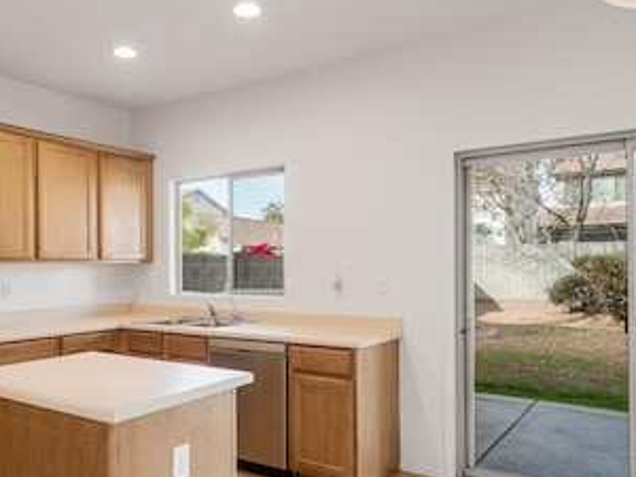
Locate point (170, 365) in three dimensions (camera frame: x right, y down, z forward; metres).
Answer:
(-0.63, 0.54, 2.31)

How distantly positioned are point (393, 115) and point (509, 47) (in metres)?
0.77

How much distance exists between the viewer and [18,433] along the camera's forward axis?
73.1 inches

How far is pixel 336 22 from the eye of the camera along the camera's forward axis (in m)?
3.43

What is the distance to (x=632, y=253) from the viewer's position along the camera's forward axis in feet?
10.4

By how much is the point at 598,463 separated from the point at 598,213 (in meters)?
1.54

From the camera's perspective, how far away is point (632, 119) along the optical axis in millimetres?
3120

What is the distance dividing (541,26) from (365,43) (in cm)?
102

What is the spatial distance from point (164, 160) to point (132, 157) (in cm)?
27

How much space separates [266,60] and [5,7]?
1644mm

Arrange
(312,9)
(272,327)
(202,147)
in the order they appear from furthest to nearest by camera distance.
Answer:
(202,147), (272,327), (312,9)

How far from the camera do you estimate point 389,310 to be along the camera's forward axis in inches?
148

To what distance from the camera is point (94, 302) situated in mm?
4759

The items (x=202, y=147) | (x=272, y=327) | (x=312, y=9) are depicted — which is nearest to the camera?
(x=312, y=9)

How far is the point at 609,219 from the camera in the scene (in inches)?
129

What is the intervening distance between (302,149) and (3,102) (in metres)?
2.29

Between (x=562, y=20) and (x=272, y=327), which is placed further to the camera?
(x=272, y=327)

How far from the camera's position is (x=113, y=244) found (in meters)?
4.58

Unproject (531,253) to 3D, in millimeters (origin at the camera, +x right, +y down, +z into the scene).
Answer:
(1248, 101, 3517)

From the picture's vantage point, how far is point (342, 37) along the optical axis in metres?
3.65

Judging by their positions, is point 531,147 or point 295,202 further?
point 295,202

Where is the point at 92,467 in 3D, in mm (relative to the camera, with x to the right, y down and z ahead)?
(-710, 717, 1672)

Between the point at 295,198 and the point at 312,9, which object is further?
the point at 295,198
